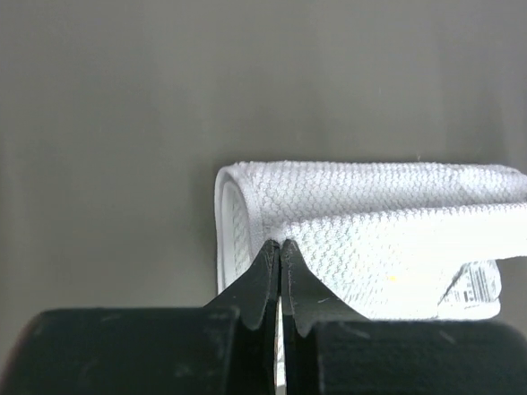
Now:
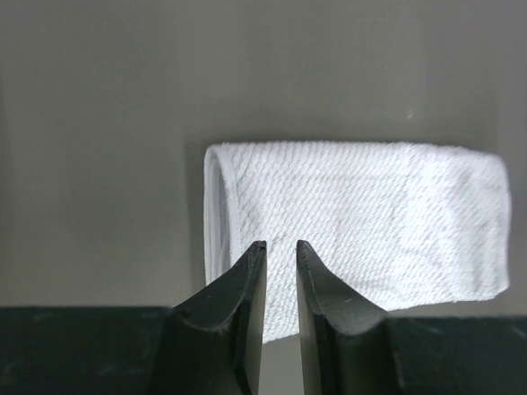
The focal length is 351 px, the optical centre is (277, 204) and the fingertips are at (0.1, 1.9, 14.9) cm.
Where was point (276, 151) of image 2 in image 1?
[290, 171]
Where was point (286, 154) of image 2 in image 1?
[300, 173]
